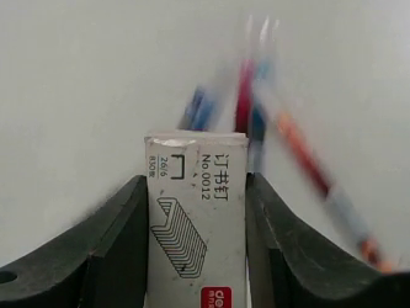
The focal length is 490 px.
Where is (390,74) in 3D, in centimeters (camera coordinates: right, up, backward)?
(11.1, 4.7, -28.4)

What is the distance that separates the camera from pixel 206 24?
1.137 feet

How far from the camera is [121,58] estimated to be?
1.249ft

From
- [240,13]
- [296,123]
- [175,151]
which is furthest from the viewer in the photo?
[240,13]

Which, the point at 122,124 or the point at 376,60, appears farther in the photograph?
the point at 122,124

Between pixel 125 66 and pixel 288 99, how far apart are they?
137mm

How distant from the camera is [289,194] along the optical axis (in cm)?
30.8

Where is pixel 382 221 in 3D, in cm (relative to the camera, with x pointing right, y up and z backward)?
(10.2, -3.8, -28.1)

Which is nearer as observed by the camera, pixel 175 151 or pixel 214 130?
pixel 175 151

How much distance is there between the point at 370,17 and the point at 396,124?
6.8cm

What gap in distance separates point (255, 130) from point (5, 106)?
0.246 metres

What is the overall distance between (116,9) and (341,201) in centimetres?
23.2

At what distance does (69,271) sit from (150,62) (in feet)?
0.990

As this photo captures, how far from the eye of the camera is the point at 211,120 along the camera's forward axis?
0.338 m

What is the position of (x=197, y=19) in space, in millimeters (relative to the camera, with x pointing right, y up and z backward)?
(-5, 99, -350)

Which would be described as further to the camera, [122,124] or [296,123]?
[122,124]

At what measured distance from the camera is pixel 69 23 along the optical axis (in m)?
0.411

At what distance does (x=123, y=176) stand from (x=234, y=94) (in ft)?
0.351

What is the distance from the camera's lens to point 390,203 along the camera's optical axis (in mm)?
279

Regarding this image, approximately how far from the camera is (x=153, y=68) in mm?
365

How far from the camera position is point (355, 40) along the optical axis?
295 millimetres

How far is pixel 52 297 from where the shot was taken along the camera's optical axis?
6.0 centimetres

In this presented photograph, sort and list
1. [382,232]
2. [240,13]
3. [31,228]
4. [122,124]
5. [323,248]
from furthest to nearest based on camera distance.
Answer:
[31,228] → [122,124] → [240,13] → [382,232] → [323,248]
